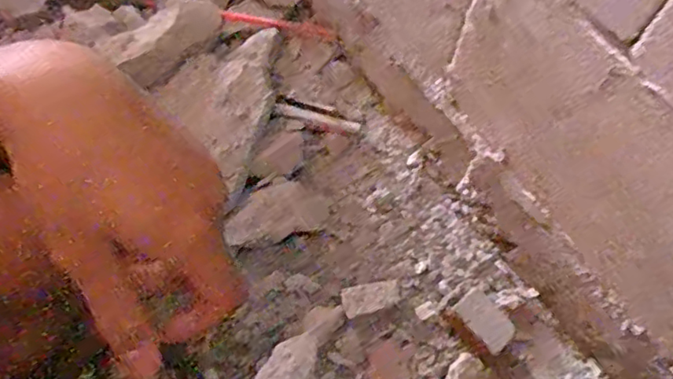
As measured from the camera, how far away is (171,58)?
0.733 meters

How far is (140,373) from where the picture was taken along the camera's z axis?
61.3cm

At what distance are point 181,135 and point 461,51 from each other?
31.2 centimetres

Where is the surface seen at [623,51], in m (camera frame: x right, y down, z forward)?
(0.180, -0.086, 0.364)

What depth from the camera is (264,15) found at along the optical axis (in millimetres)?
767

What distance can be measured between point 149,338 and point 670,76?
21.08 inches

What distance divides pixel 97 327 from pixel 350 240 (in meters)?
0.295

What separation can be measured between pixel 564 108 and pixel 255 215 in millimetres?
368

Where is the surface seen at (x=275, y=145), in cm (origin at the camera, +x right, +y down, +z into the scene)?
(-7.3, -5.2, 69.6)

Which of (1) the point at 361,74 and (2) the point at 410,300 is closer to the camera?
(2) the point at 410,300

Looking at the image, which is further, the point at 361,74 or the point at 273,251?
the point at 361,74

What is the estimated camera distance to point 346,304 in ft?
2.160

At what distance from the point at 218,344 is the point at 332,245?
17.3 centimetres

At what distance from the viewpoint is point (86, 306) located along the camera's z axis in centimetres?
59.5

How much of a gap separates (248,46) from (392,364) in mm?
436

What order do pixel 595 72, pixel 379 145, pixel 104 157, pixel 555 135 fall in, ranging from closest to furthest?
pixel 595 72 → pixel 555 135 → pixel 104 157 → pixel 379 145

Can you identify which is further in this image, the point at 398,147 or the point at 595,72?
the point at 398,147

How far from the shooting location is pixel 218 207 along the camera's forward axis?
66.1 centimetres

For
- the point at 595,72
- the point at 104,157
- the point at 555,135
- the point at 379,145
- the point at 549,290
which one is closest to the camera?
the point at 595,72

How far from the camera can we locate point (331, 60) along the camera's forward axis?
2.511 feet

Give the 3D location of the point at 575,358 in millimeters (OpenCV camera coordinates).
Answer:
(262, 186, 640)

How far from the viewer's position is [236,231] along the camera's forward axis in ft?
2.190

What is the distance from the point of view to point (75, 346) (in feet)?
1.916
